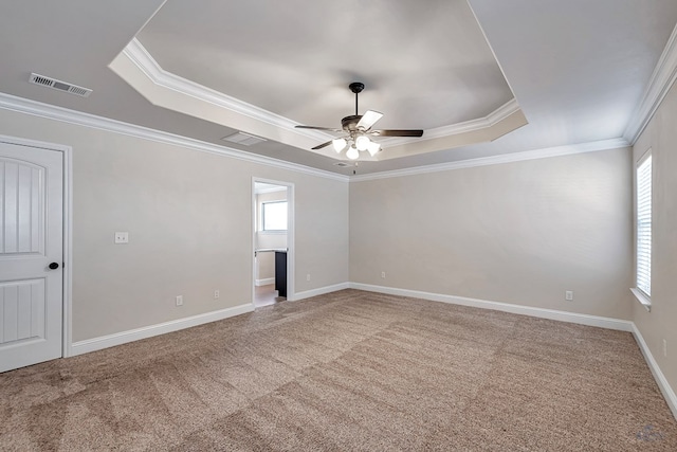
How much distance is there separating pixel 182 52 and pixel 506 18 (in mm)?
2413

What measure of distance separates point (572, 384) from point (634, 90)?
8.38 ft

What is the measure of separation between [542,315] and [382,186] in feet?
11.3

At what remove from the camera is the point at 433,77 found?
3.07m

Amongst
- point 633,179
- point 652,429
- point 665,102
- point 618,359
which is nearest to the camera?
point 652,429

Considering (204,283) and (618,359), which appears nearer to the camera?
(618,359)

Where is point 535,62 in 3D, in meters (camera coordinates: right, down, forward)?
(1.42, -1.17, 2.26)

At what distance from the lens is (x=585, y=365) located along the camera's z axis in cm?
305

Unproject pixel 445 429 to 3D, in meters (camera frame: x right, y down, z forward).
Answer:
(0.71, 1.35, 2.09)

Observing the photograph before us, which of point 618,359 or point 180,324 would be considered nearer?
point 618,359

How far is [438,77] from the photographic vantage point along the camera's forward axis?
10.1 ft

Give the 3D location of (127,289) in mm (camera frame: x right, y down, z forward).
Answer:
(-2439, 734, 3637)

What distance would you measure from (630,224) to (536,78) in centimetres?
289

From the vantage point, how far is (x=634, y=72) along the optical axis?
7.79 ft

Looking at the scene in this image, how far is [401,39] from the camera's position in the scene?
8.05ft

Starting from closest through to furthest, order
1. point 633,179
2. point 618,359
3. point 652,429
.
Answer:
point 652,429
point 618,359
point 633,179

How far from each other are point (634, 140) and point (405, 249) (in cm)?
353

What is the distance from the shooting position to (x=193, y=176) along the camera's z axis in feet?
14.0

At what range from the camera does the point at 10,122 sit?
2.93m

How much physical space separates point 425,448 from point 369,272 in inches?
184

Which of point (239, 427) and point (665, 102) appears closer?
point (239, 427)

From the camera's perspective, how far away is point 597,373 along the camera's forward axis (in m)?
2.90

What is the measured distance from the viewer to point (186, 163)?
13.8 feet
